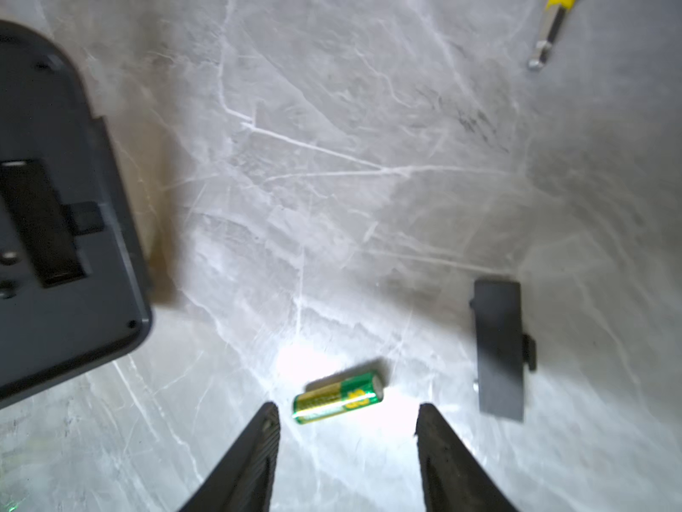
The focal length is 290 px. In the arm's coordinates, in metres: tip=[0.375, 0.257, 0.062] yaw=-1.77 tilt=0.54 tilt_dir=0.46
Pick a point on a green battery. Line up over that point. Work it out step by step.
Green battery: pixel (360, 391)
Where the gripper would land: (383, 359)
Offset right in the image ≈ -0.009 m
Offset up in the image ≈ -0.013 m
Image right, in the arm's axes = (cos(yaw), sin(yaw)) = (cos(-1.77), sin(-1.77)) = (-0.198, -0.980)
Image up, in the arm's axes = (-sin(yaw), cos(yaw)) = (0.980, -0.198)
Move = offset right × image right + offset up × image up = -0.009 × (-0.198, -0.980) + (-0.013) × (0.980, -0.198) = (-0.011, 0.011) m
Target = tip + move = (0.375, 0.257) + (-0.011, 0.011) = (0.364, 0.268) m
Distance to move = √((-0.011)² + 0.011²) = 0.016 m
Lined up to begin with (within 0.02 m)? 0.016 < 0.02, so yes
